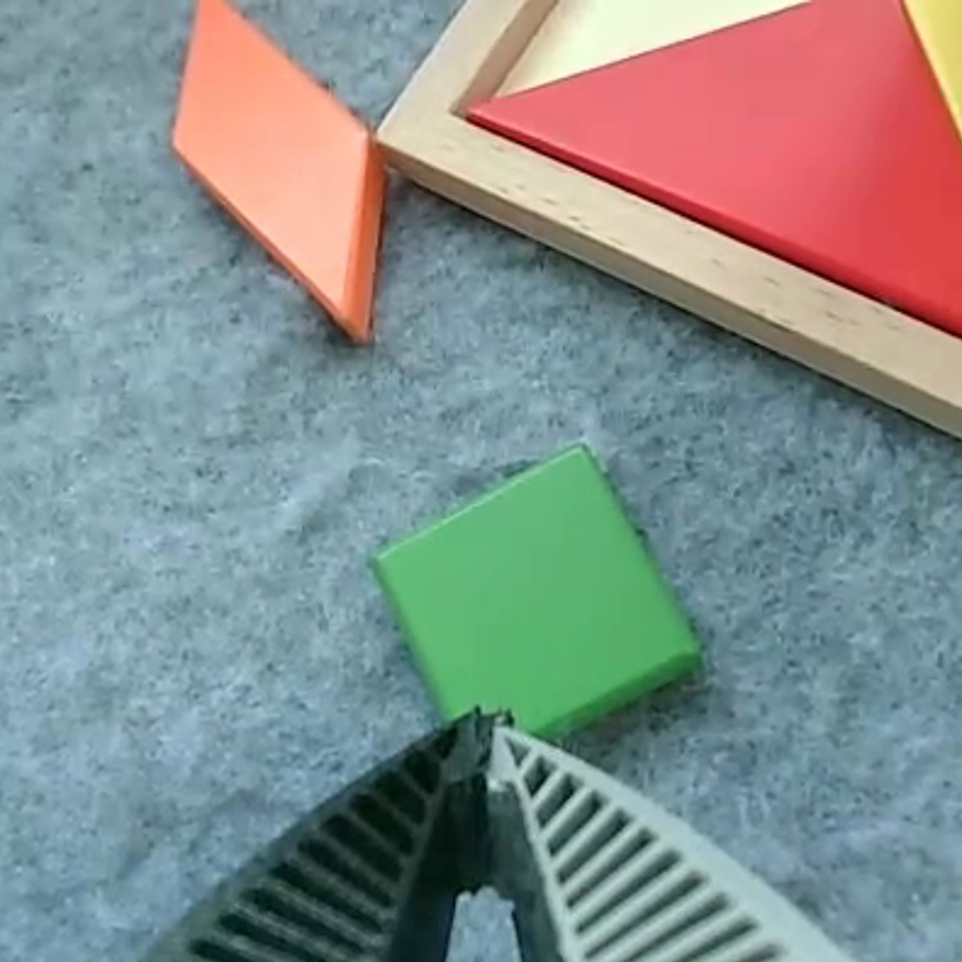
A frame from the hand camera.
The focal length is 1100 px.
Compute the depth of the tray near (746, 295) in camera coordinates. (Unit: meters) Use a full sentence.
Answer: From the viewpoint of this photo, the tray near (746, 295) is 0.160 meters away.
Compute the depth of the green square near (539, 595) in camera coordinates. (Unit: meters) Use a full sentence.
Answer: From the viewpoint of this photo, the green square near (539, 595) is 0.151 meters away.
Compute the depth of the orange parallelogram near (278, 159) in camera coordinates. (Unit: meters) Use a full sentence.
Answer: From the viewpoint of this photo, the orange parallelogram near (278, 159) is 0.179 meters away.
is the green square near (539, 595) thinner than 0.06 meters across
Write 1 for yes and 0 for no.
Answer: 1
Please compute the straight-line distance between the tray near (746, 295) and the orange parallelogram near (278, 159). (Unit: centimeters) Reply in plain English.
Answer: Straight-line distance, the tray near (746, 295) to the orange parallelogram near (278, 159): 7.9 centimeters.
